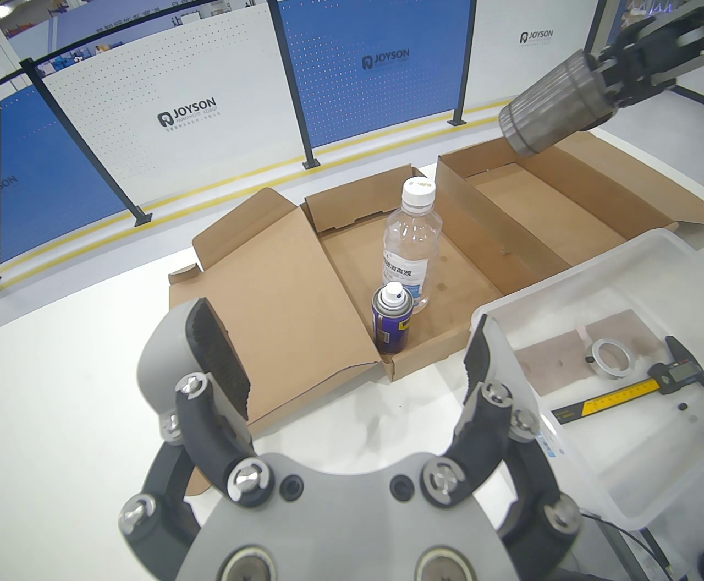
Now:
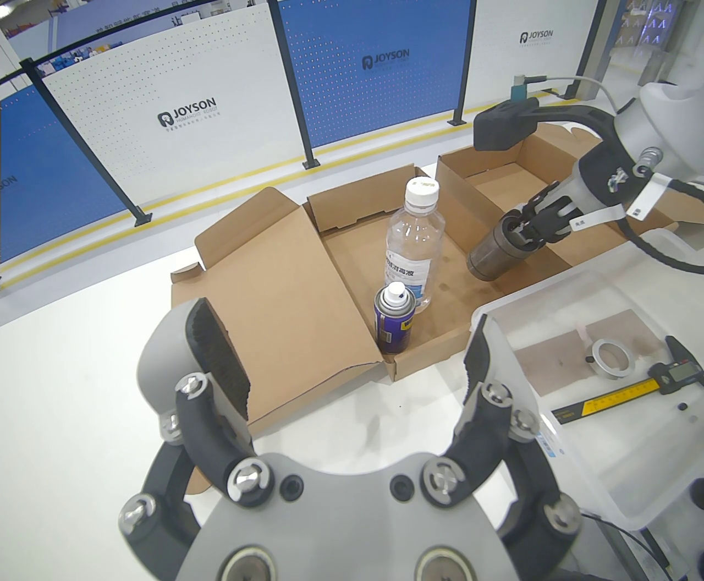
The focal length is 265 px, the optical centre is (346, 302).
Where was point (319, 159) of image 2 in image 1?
[319, 159]
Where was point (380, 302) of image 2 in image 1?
[378, 302]
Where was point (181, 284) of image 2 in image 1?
[179, 285]
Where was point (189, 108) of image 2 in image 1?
[189, 108]
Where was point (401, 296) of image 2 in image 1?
[399, 296]
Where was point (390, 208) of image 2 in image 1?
[387, 208]
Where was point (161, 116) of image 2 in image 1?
[161, 116]
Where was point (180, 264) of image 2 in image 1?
[178, 266]
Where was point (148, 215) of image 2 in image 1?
[148, 215]
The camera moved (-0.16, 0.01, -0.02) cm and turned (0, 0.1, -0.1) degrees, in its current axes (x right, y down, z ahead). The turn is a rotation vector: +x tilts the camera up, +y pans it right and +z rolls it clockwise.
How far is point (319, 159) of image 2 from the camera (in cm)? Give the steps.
In image 1: (319, 159)
Lens distortion: small
Without the rotation = (319, 159) rotated by (0, -0.1, 0.1) degrees = (319, 159)
Disparity in x = 319 - 319 = 0 px, too small to triangulate
Estimated depth ≈ 223.6 cm
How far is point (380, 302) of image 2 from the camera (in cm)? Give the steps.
In image 1: (378, 302)
Lens distortion: small
Without the rotation = (378, 302) rotated by (0, -0.1, 0.1) degrees = (378, 302)
Disparity in x = 378 - 380 = -2 px, too small to triangulate
Estimated depth ≈ 27.2 cm
